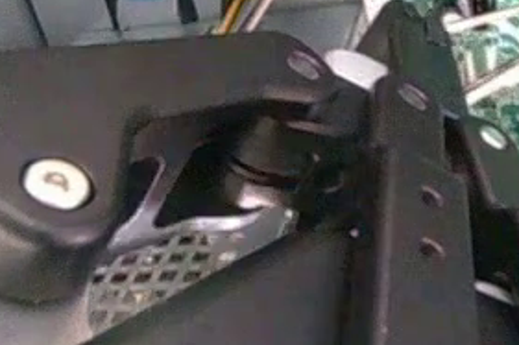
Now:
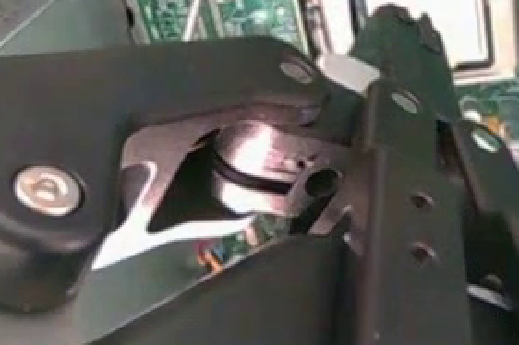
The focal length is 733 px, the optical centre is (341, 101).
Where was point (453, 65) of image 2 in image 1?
out of view
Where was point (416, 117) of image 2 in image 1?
on the gripper
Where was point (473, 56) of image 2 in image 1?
out of view
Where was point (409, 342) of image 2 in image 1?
on the gripper
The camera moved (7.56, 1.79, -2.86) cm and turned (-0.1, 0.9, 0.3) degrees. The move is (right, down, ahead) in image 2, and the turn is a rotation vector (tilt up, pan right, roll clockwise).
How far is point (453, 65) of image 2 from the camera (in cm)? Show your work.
Match in image 1: out of view, so can't triangulate
Estimated depth: about 21.6 cm
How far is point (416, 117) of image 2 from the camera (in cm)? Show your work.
Match in image 1: it moves with the camera, so can't triangulate
Estimated depth: about 11.9 cm
